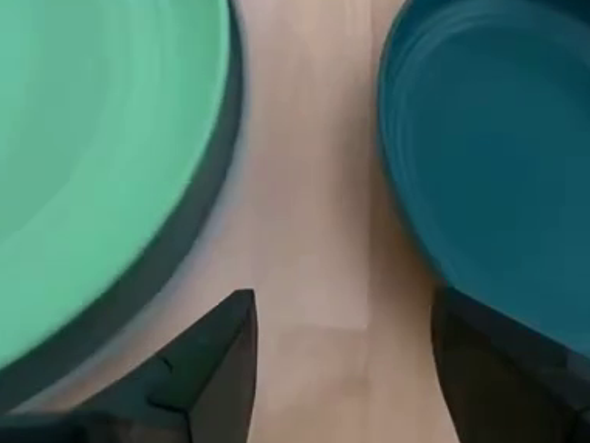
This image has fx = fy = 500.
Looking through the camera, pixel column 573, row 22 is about 25.7 cm away.
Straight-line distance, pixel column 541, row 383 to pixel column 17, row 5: 19.3 cm.
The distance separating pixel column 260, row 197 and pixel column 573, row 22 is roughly 19.0 cm.
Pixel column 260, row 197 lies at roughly 19.3 cm from the camera.
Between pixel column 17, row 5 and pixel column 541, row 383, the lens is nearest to pixel column 541, row 383.
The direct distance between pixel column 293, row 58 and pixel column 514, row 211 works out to 11.9 cm.
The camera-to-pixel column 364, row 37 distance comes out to 23.4 cm.
